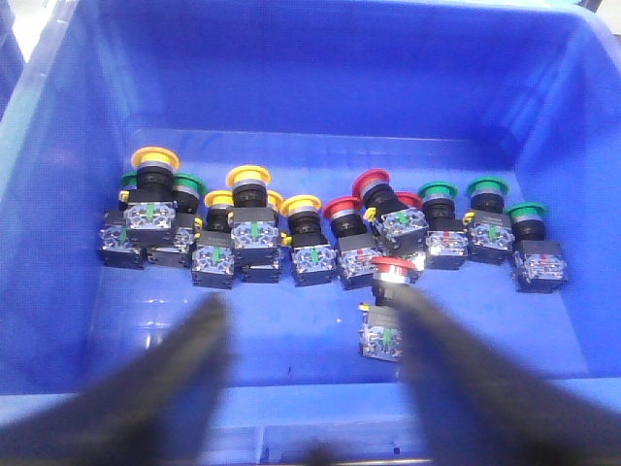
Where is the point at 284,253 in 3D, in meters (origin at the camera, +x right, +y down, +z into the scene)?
(-0.024, 0.038, 0.425)

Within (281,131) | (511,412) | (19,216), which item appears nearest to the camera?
(511,412)

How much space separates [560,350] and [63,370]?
1.252 ft

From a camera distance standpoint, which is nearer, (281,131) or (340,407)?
(340,407)

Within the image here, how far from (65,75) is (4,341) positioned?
177 mm

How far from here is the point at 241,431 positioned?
210 mm

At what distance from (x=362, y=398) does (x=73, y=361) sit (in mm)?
224

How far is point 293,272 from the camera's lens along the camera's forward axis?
40.5cm

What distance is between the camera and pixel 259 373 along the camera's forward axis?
368 millimetres

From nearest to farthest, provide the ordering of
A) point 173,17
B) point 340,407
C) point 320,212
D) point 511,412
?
point 511,412 < point 340,407 < point 173,17 < point 320,212

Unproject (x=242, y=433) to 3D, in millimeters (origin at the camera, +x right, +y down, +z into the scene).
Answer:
(-31, 98, 212)

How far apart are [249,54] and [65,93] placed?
0.158 metres

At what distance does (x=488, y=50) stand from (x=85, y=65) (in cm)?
33.7

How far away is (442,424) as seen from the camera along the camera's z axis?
8.1cm

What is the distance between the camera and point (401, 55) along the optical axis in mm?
428

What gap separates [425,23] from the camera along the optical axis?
0.402m

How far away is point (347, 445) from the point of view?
23.4cm

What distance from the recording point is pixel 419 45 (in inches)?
16.52

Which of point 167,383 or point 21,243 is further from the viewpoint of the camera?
point 21,243

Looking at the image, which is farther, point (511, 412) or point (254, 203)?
point (254, 203)

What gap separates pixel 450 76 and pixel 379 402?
0.332 metres

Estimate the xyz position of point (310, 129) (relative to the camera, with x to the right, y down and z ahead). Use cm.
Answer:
(0.0, -8.6, 50.1)

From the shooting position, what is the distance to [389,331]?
360 millimetres
